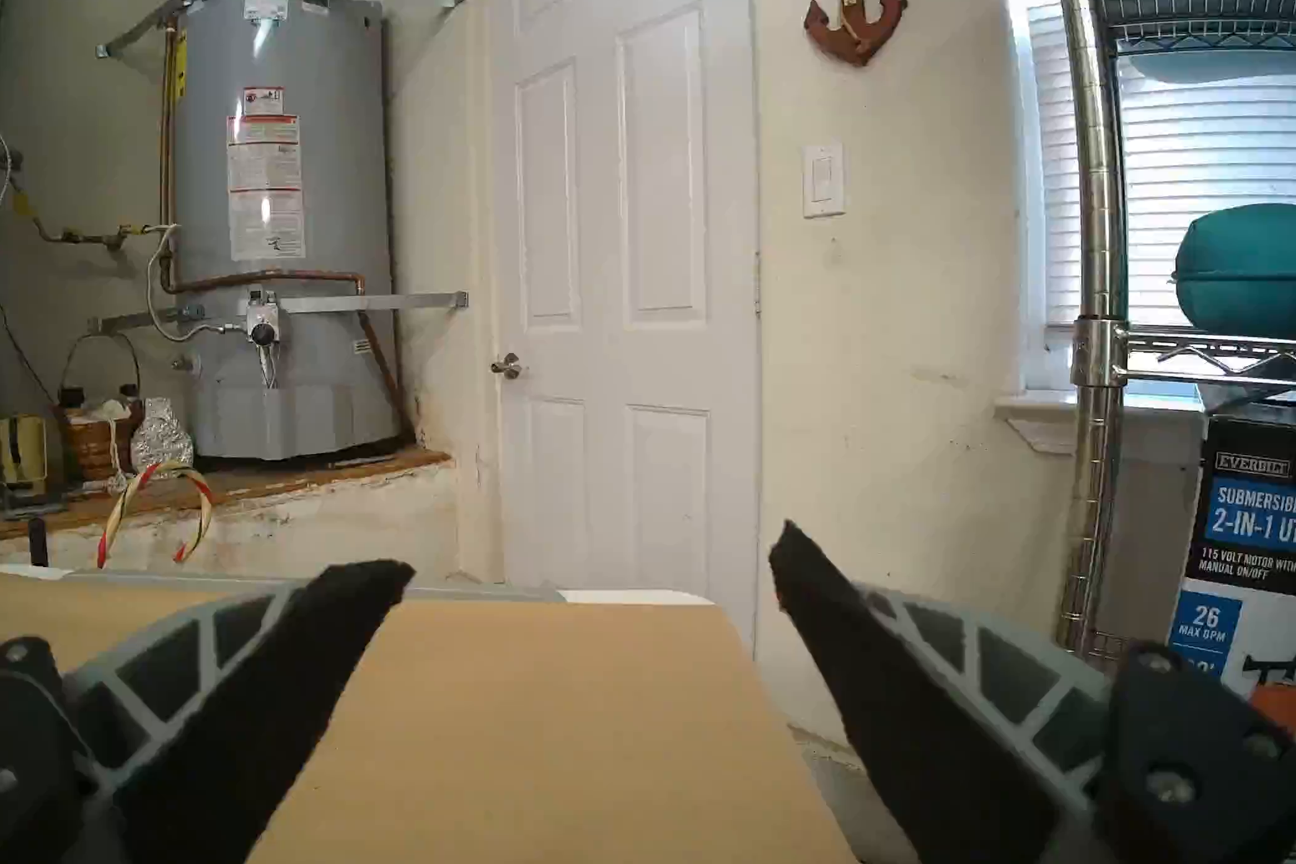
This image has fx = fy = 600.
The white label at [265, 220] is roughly 0.19 metres across.
